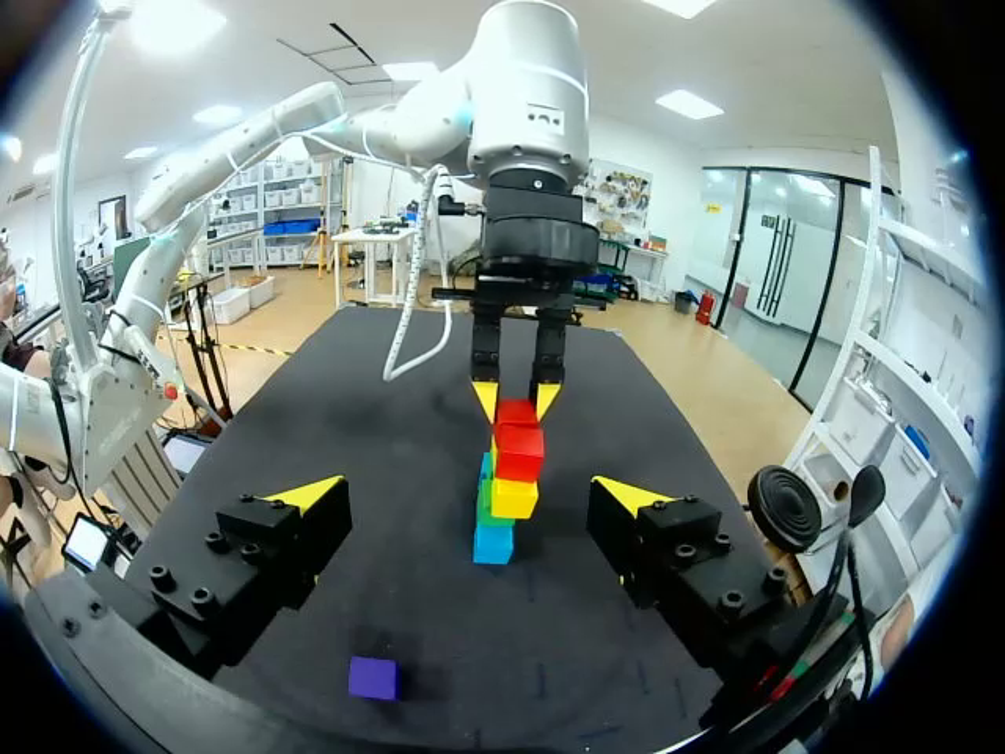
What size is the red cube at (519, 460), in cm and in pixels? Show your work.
True size: about 4.0 cm
Edges: (519, 426), (519, 481)
Size in the image = 481 - 426 = 55 px
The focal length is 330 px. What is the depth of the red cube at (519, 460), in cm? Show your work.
Depth = focal length * true size / size in the image = 330 * 4.0 / 55 = 24.0 cm
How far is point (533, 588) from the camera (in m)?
0.23
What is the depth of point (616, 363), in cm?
62.6
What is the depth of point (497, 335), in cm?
25.3
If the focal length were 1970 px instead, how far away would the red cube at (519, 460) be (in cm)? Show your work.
Depth = focal length * true size / size in the image = 1970 * 4.0 / 55 = 143.3 cm
